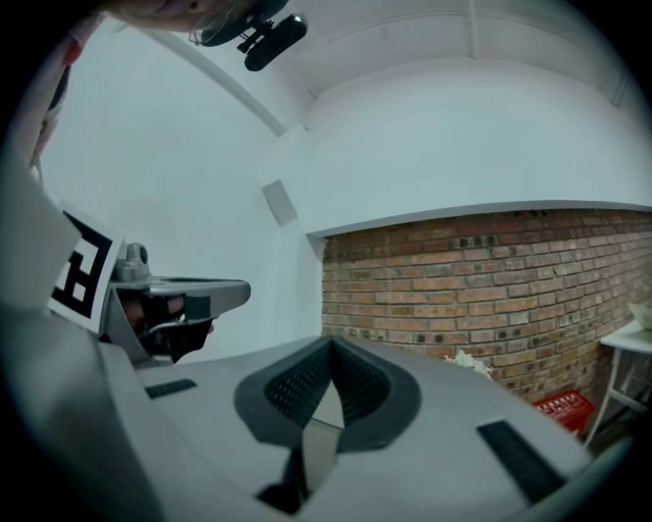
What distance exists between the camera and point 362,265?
0.78 m

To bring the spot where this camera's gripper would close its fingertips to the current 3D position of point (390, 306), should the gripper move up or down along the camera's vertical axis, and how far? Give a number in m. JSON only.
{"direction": "down", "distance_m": 0.164}

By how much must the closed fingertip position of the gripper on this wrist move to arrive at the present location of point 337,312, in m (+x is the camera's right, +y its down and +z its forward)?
(0.037, 0.228, 0.678)

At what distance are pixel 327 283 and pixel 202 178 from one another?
78.2cm

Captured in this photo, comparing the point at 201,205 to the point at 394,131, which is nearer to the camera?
the point at 201,205

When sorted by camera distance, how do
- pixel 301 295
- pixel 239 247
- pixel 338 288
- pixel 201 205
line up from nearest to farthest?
1. pixel 201 205
2. pixel 239 247
3. pixel 301 295
4. pixel 338 288

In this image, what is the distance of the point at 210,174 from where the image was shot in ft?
1.64

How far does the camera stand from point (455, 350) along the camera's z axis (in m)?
0.48

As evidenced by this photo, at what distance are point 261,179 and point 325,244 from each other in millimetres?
519

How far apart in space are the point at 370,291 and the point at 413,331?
0.27m

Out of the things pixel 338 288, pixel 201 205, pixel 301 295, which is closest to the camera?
pixel 201 205

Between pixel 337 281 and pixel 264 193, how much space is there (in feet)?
2.04

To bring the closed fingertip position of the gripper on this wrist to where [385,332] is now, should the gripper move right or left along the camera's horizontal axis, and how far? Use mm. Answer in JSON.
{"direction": "right", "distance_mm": 254}

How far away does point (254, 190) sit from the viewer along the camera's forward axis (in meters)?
0.70

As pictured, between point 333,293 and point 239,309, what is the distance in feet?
1.54

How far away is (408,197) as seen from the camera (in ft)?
1.88

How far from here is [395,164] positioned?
24.21 inches

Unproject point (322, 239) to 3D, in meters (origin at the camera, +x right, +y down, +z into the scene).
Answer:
(-0.058, -0.123, 0.928)

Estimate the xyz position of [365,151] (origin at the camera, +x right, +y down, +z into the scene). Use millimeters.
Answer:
(176, -573, 709)

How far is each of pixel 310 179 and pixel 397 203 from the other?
0.54m

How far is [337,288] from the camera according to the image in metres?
0.82

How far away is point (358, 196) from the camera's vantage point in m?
0.69

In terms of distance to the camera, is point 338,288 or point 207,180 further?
point 338,288

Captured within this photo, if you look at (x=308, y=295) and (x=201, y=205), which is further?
(x=308, y=295)

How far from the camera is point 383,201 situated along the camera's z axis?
622 mm

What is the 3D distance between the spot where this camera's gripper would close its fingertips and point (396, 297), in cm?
64.4

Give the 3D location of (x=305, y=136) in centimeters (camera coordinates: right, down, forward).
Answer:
(-18.4, -84.4, 88.0)
